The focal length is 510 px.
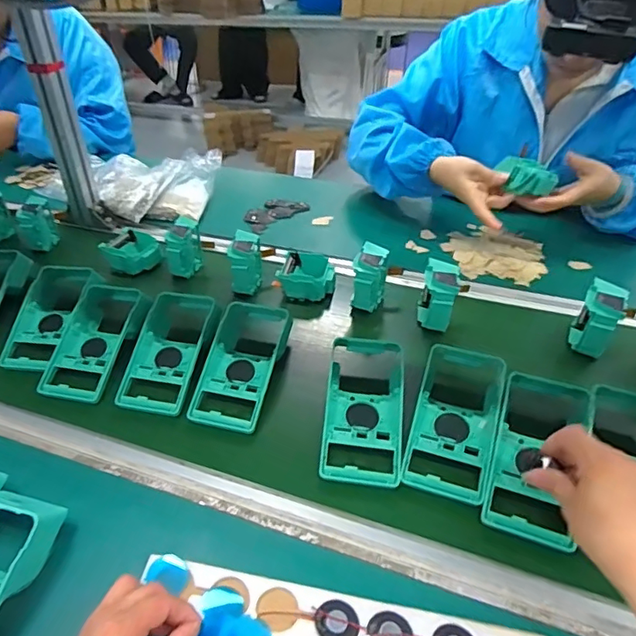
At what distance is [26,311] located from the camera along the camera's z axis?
2.197 ft

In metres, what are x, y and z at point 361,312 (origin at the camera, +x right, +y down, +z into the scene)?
(0.060, -0.005, 0.746)

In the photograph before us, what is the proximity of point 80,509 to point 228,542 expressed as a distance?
14.9cm

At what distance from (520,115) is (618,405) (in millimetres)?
565

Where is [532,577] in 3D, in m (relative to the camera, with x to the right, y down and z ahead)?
(0.182, 0.224, 0.442)

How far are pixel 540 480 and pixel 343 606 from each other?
19.1 cm

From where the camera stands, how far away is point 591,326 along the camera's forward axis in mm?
657

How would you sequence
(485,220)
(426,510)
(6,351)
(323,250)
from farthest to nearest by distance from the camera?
1. (323,250)
2. (485,220)
3. (6,351)
4. (426,510)

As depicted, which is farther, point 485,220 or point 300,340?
point 485,220

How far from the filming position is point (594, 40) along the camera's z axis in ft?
2.192

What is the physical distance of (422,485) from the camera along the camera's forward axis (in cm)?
50.2

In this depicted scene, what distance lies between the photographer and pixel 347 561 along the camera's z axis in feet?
1.446

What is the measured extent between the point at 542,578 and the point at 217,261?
2.018 feet

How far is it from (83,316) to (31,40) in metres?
0.422

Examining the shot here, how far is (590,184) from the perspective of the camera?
32.48 inches

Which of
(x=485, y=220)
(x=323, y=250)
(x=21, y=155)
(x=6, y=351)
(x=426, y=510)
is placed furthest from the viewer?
(x=21, y=155)

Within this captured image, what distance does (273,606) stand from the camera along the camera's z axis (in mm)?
391

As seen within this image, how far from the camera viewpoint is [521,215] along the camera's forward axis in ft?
3.246

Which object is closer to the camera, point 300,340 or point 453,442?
point 453,442

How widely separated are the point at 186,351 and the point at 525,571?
1.394ft

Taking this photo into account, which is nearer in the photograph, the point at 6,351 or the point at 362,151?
the point at 6,351

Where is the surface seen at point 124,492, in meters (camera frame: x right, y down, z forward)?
(-0.195, 0.177, 0.481)

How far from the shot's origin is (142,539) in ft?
1.487
